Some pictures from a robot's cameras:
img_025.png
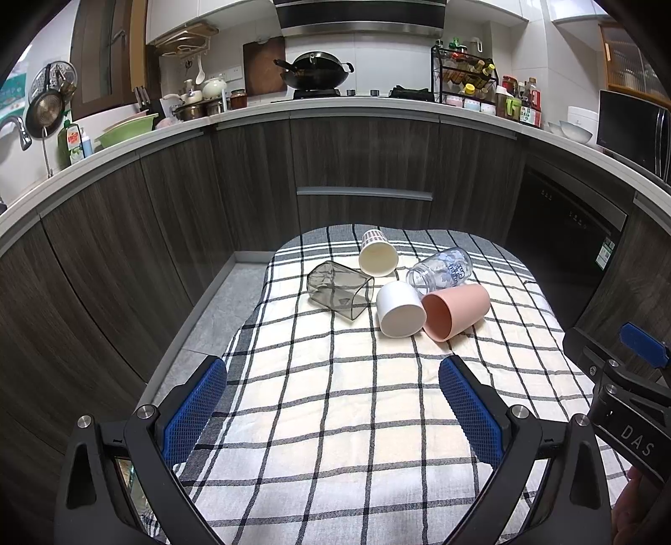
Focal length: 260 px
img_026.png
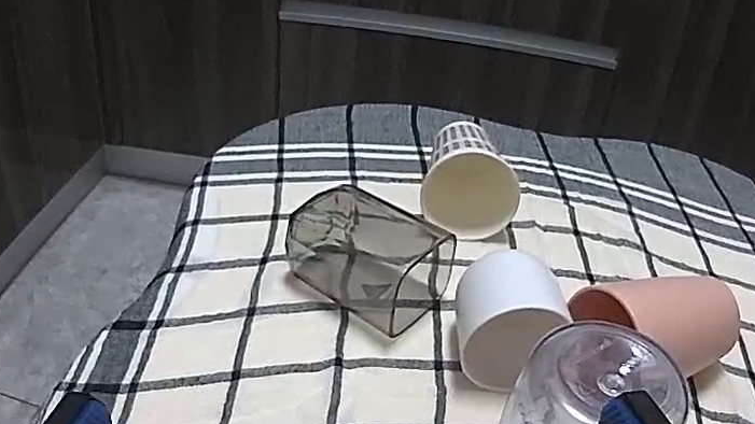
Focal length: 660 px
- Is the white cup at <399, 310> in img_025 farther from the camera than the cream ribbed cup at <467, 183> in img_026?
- no
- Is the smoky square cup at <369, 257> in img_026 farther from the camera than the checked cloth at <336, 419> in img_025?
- yes
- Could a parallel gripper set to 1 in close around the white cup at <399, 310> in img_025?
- no
